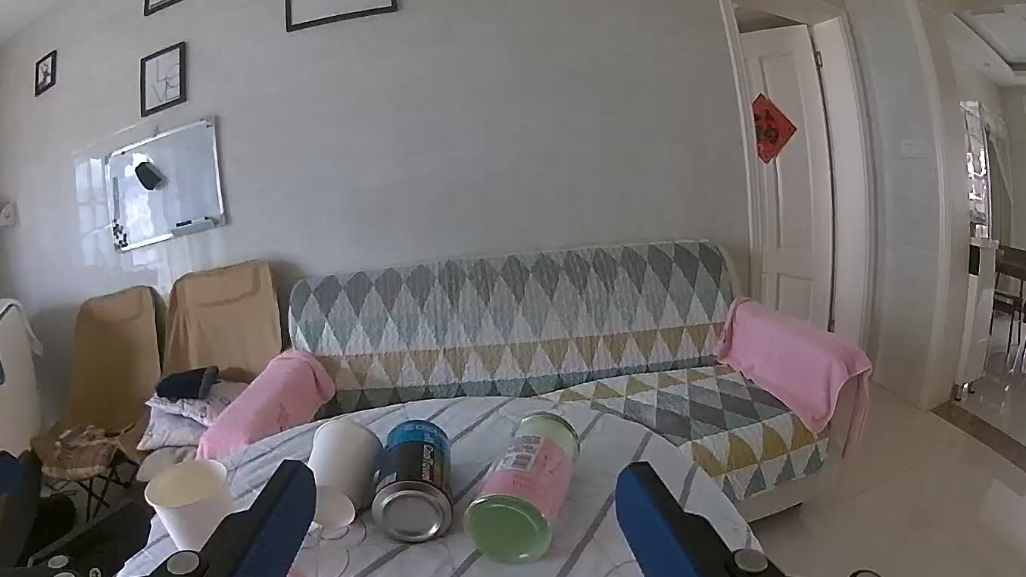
To put the blue can at (410, 506) at the cloth at (781, 352), which way in the frame must it move? Answer with up or down.
Up
Locate the blue can at (410, 506) first; is the cloth at (781, 352) on its left or right side in the image?
Right
In the image, should the white paper cup at (191, 499) move up or down to reach the cloth at (781, 352)?
Up
In the photo, does the cloth at (781, 352) lie right or left of the pink-green canister at (511, 516)?
Right
If someone dragged the white paper cup at (191, 499) to the cloth at (781, 352), would that drag bring the object closer to the camera or farther from it?
Farther
Which horizontal direction does the white paper cup at (191, 499) take toward the cloth at (781, 352) in this image, right or left?
Right
To reach the blue can at (410, 506), which is stationary, would the cloth at (781, 352) move closer to the camera or farther from the camera?
Closer
Is the blue can at (410, 506) too big across to fit between gripper fingers set to 100mm? (Y/N)
N
